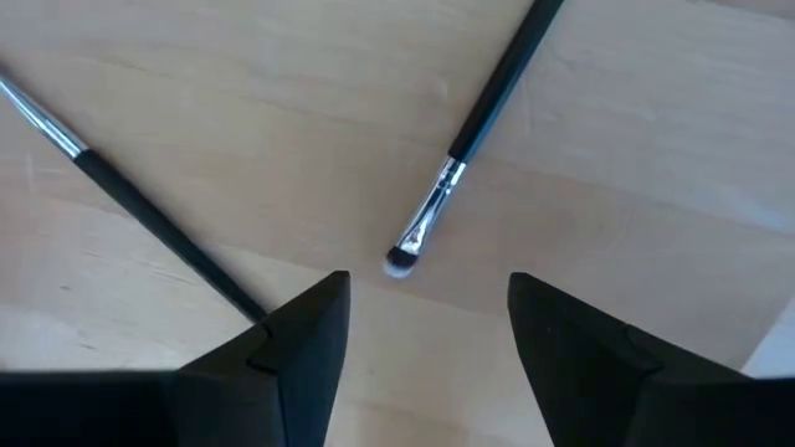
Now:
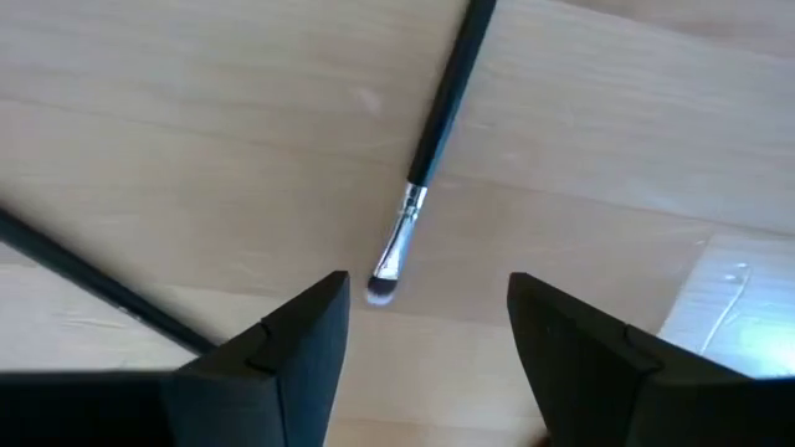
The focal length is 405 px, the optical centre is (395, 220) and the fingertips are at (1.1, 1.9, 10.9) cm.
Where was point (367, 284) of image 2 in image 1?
[386, 253]
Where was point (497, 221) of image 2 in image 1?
[546, 213]
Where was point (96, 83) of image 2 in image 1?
[198, 56]
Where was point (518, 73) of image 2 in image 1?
[591, 62]
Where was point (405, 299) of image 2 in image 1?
[426, 281]
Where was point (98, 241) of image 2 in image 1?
[181, 201]
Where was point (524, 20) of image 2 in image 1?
[604, 7]
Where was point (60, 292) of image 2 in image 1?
[148, 243]
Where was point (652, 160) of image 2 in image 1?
[746, 165]
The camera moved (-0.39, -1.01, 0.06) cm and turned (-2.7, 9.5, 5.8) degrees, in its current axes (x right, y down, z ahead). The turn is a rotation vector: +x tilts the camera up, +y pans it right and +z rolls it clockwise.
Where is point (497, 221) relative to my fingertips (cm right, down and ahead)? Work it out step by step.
Same point in image 1: (546, 213)
Lens distortion: small
Without the rotation = (546, 213) rotated by (2.7, -9.5, -5.8) degrees = (471, 183)
Parallax in y = 183 - 221 = -38 px
Pixels from centre = 183 - 220 = -37 px
Depth = (focal length · move down - pixels from centre · move ahead) / parallax = (405 · (-1.01) - (-37) · 0.06) / (-38) = (-409.05 - (-2.22)) / (-38) = -406.83 / (-38) = 10.7 cm
Right of the camera = (x - centre x) · depth / focal length = (497 - 395) · 10.7 / 405 = 2.7 cm
Down from the camera = (y - centre y) · depth / focal length = (221 - 220) · 10.7 / 405 = 0.0 cm
Offset = (right, down, depth) - fingertips = (2.7, 0.0, 10.7) - (1.1, 1.9, 10.9) = (1.6, -1.9, -0.2) cm
Between the fingers? maybe
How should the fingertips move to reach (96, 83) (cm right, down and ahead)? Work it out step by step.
Same point in image 1: (198, 56)
Lens distortion: small
Without the rotation = (198, 56) rotated by (2.7, -9.5, -5.8) degrees = (82, 41)
Parallax in y = 41 - 83 = -42 px
Pixels from centre = 41 - 220 = -179 px
Depth = (focal length · move down - pixels from centre · move ahead) / parallax = (405 · (-1.01) - (-179) · 0.06) / (-42) = (-409.05 - (-10.74)) / (-42) = -398.31 / (-42) = 9.5 cm
Right of the camera = (x - centre x) · depth / focal length = (96 - 395) · 9.5 / 405 = -7.0 cm
Down from the camera = (y - centre y) · depth / focal length = (83 - 220) · 9.5 / 405 = -3.2 cm
Offset = (right, down, depth) - fingertips = (-7.0, -3.2, 9.5) - (1.1, 1.9, 10.9) = (-8.1, -5.1, -1.4) cm
Between the fingers? no
